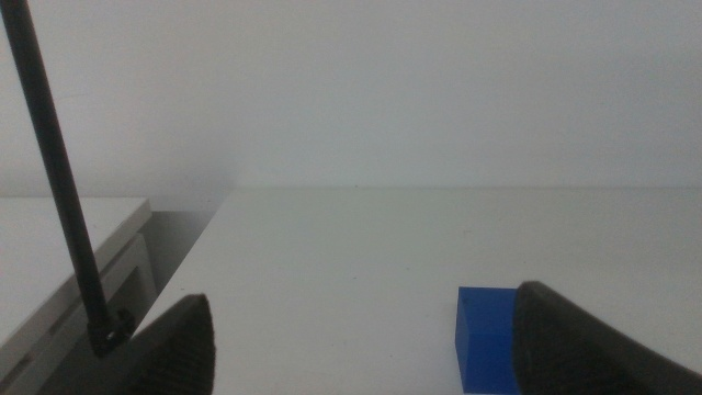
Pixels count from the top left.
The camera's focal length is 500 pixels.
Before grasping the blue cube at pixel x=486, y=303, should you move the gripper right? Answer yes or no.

Yes.

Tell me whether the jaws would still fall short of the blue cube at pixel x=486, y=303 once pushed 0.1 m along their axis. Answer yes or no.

Yes.

